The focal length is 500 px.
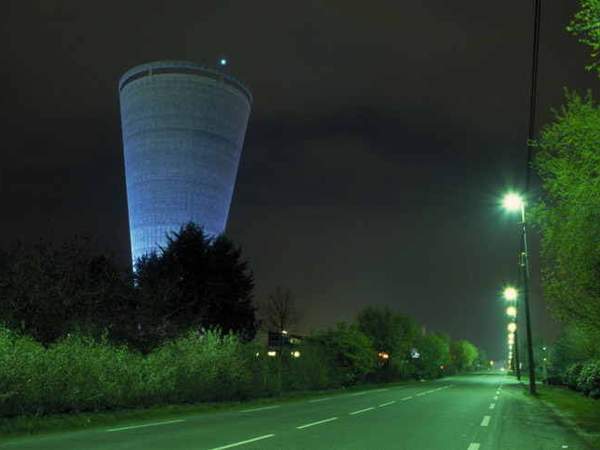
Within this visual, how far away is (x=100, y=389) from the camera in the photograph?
1439cm

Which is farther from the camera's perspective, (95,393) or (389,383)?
(389,383)

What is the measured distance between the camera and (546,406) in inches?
781

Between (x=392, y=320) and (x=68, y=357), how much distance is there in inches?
1748

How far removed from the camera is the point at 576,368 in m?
30.5

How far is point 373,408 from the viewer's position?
676 inches

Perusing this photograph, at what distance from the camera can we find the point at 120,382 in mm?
15291

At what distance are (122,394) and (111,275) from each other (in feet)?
42.9

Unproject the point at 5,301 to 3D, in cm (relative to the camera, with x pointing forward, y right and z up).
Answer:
(2123, -1269, -331)

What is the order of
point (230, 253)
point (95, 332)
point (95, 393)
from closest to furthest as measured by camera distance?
point (95, 393), point (95, 332), point (230, 253)

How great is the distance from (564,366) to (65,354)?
72361mm

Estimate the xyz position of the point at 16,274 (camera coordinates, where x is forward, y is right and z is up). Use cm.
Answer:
(2079, -1196, -208)

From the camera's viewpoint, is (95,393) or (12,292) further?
(12,292)

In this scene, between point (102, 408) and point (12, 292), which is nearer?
point (102, 408)

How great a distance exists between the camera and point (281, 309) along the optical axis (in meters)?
39.7

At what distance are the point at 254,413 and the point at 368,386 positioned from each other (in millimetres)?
24534

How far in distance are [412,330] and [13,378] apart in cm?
5183

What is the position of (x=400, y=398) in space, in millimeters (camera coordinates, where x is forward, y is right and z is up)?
(23419, 4679, -8104)

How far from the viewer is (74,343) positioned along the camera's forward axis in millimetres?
14494

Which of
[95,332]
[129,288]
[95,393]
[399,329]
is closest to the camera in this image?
[95,393]

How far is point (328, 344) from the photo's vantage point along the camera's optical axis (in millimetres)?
34645

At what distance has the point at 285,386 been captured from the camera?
26.3 metres

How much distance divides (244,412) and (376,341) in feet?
122
